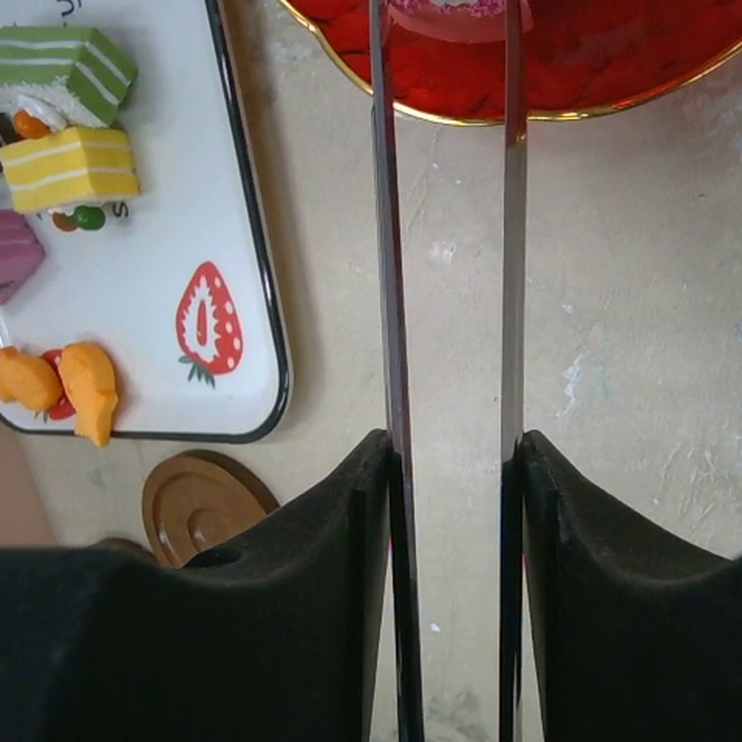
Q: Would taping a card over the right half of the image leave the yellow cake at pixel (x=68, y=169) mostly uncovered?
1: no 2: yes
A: 2
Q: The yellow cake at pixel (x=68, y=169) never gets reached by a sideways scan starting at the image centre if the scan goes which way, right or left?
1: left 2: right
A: 2
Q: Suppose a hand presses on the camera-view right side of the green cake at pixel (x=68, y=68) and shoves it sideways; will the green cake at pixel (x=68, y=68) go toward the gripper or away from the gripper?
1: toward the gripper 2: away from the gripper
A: 2
